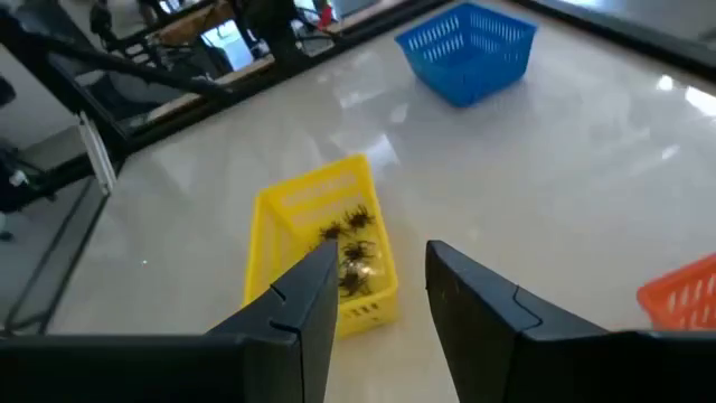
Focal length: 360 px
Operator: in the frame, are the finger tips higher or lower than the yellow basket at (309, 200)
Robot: lower
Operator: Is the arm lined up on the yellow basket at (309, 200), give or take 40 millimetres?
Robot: no
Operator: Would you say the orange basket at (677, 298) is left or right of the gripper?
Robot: right
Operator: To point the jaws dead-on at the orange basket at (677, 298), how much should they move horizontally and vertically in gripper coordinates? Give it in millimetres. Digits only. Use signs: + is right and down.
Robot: [149, 53]
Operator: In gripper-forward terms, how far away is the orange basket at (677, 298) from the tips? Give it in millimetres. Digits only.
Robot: 54
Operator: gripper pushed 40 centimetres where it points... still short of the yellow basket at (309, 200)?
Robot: no
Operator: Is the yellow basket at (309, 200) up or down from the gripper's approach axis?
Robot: down
